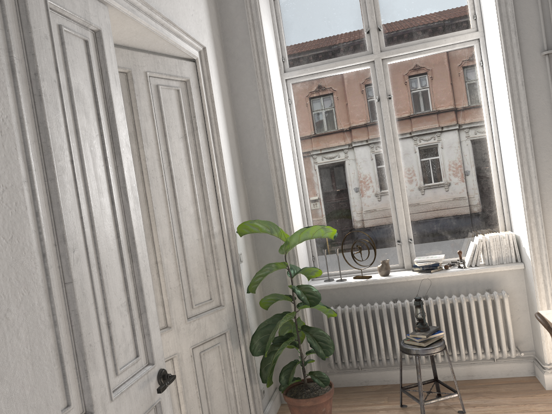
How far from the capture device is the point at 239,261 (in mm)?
3505

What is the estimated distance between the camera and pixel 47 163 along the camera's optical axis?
1.77 metres

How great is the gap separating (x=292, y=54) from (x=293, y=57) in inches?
1.4

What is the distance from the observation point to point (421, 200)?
14.0 feet

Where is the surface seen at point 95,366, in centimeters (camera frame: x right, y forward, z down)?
(-70, 185, 60)

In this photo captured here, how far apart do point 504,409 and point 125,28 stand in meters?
3.59

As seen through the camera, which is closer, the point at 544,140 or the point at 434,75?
the point at 544,140

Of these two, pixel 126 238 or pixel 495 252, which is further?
pixel 495 252

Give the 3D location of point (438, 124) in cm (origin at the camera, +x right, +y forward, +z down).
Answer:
(143, 421, -76)

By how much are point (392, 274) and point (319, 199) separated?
951 millimetres

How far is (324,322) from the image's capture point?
4.11m

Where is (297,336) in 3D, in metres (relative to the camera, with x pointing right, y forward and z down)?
(0.17, 3.83, 1.01)

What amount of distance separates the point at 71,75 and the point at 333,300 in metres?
2.99

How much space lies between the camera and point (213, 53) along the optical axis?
3.79 meters

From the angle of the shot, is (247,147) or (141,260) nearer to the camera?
(141,260)

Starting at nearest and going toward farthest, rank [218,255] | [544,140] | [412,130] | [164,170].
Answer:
[164,170], [218,255], [544,140], [412,130]

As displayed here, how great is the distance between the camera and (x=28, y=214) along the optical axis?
165cm

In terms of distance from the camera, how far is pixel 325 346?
137 inches

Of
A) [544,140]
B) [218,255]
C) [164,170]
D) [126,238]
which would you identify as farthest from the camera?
[544,140]

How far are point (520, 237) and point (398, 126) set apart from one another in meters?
1.38

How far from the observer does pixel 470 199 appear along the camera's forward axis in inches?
165

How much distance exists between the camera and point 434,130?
4217 millimetres

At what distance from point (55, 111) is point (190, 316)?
1.69 meters
